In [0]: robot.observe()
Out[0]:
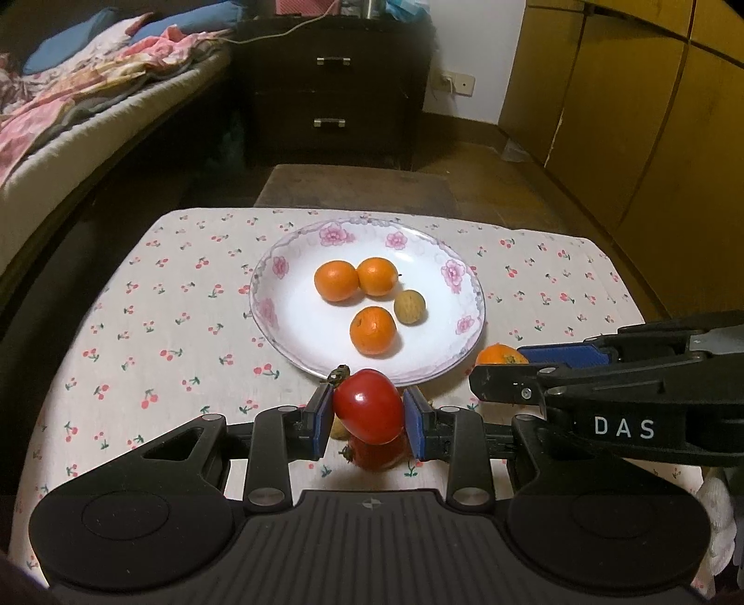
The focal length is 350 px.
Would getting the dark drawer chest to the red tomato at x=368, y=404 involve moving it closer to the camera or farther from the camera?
closer
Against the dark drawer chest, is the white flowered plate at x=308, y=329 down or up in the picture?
down
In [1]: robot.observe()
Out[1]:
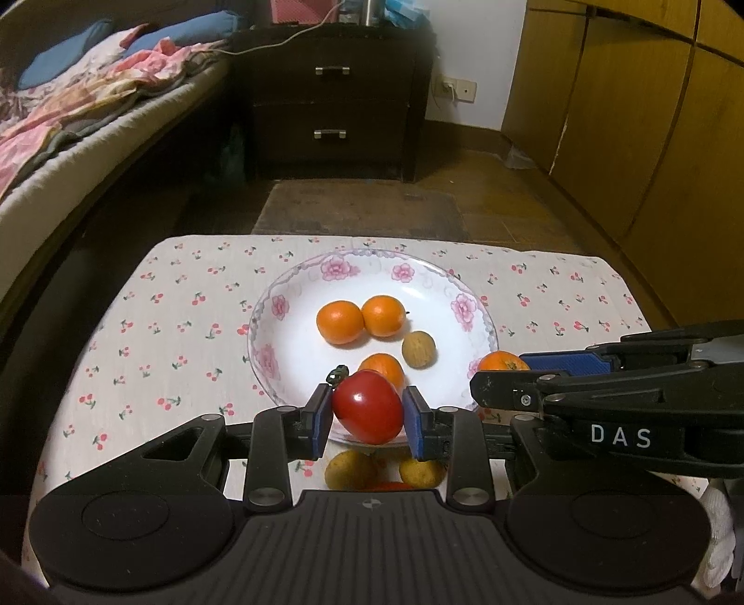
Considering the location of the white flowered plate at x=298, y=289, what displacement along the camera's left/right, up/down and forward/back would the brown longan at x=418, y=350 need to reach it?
left 0.097 m, then up 0.047 m, then forward 0.034 m
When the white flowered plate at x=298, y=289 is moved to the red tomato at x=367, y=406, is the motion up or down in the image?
down
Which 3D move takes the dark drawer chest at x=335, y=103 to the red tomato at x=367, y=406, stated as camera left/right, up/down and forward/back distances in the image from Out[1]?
right 0.100 m, then down 0.633 m, then back 0.703 m
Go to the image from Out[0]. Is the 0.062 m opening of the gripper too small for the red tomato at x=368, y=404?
no
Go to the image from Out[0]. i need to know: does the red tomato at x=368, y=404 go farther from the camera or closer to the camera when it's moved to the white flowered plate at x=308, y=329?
farther
